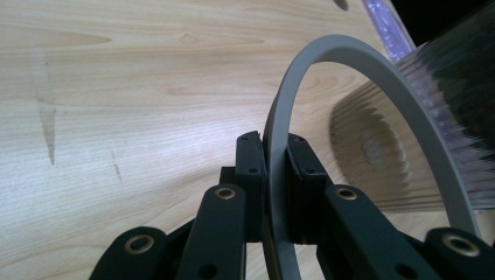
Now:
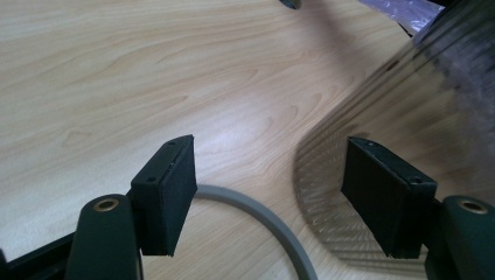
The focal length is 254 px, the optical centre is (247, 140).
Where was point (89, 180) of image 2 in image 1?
[195, 70]
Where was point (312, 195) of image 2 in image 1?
[347, 135]
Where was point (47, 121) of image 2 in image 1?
[171, 20]
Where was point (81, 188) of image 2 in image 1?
[189, 73]
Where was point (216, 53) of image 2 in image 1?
[285, 19]
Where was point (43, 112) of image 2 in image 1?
[169, 13]
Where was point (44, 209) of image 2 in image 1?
[166, 77]
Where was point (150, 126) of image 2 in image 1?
[237, 51]
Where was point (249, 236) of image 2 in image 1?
hidden
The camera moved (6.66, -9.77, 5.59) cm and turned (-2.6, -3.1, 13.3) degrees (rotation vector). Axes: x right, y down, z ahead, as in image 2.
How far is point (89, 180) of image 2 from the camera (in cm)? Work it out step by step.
Match in image 1: (195, 70)
Lens distortion: small
Without the rotation = (195, 70) rotated by (2.6, 3.1, -13.3) degrees = (193, 71)
Shift in y = 71 - 180 = -109 px
Pixels from centre = 71 - 140 = -69 px
Depth = (focal length × move down - pixels from centre × move ahead) / shift = (254 × (-9.77) - (-69) × 5.59) / (-109) = (-2481.58 - (-385.71)) / (-109) = -2095.87 / (-109) = 19.2 cm
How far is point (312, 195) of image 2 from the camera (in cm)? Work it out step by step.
Match in image 1: (347, 135)
Lens distortion: small
Without the rotation = (347, 135) rotated by (2.6, 3.1, -13.3) degrees = (358, 98)
Shift in y = 98 - 195 = -97 px
Pixels from centre = 98 - 140 = -42 px
Depth = (focal length × move down - pixels from centre × move ahead) / shift = (254 × (-9.77) - (-42) × 5.59) / (-97) = (-2481.58 - (-234.78)) / (-97) = -2246.8 / (-97) = 23.2 cm
